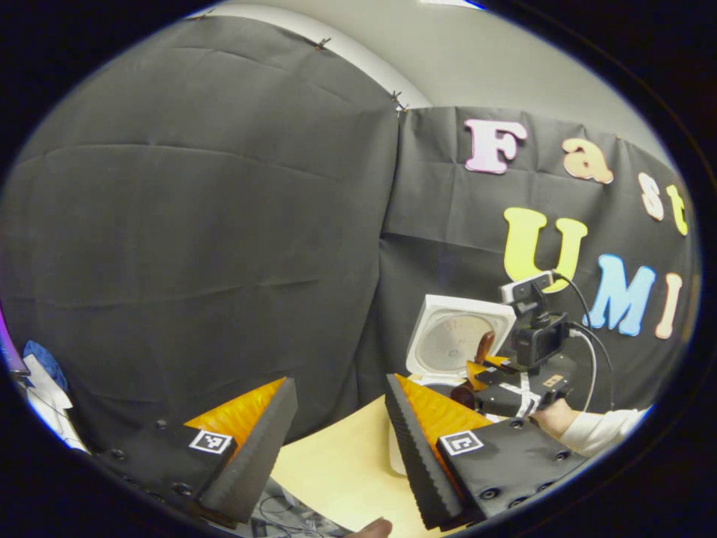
From the lens, the spot at <240, 169> is about 53.7 centimeters away.
For the open lid at <450, 336> versus the spot at <300, 249>, closer to the camera is the open lid at <450, 336>.
Judging by eye, the spot at <417, 298> is 102.7 centimeters from the camera.
From where the picture was taken, the spot at <376, 288> is about 114.7 centimeters away.
The distance between the lens and the spot at <506, 309> is 50.9 centimeters.
The estimated distance from the open lid at <450, 336> to the spot at <300, 249> is 55.1 centimeters.
The camera's distance to the spot at <326, 262> comes out to 87.6 centimeters.
The camera is separated from the spot at <399, 161> by 112.7 centimeters.
